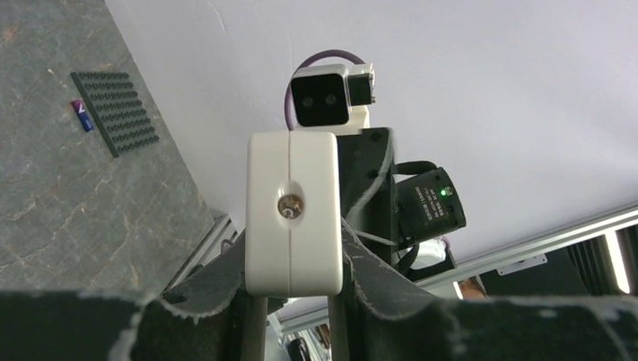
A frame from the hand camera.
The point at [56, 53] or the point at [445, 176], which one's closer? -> That would be the point at [445, 176].
